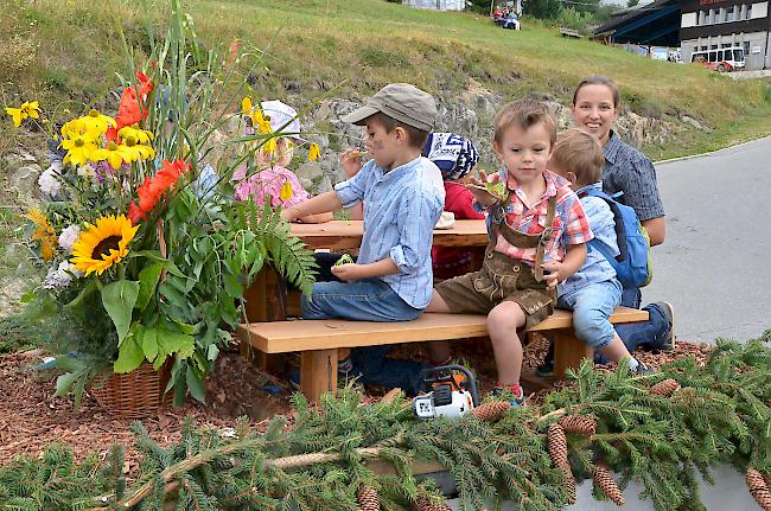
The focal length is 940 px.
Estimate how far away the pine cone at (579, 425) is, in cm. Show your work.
Edge pixels: (558, 421), (596, 429)
Real size ~ 12.6 cm
Apparent size = sqrt((596 - 558)**2 + (429 - 421)**2) = 39 px
Distance = focal length * real size / apparent size = 940 * 12.6 / 39 = 303.7 cm
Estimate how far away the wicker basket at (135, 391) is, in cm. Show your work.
Edge pixels: (93, 391), (164, 391)
Real size ~ 24.7 cm
Apparent size = 164 - 93 = 71 px
Distance = focal length * real size / apparent size = 940 * 24.7 / 71 = 327.0 cm
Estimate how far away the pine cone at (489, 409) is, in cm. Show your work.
Edge pixels: (473, 414), (510, 405)
Real size ~ 12.4 cm
Apparent size = sqrt((510 - 473)**2 + (414 - 405)**2) = 38 px
Distance = focal length * real size / apparent size = 940 * 12.4 / 38 = 306.7 cm
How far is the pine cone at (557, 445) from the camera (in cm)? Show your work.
Edge pixels: (554, 423), (561, 467)
Real size ~ 14.3 cm
Apparent size = sqrt((561 - 554)**2 + (467 - 423)**2) = 45 px
Distance = focal length * real size / apparent size = 940 * 14.3 / 45 = 298.7 cm
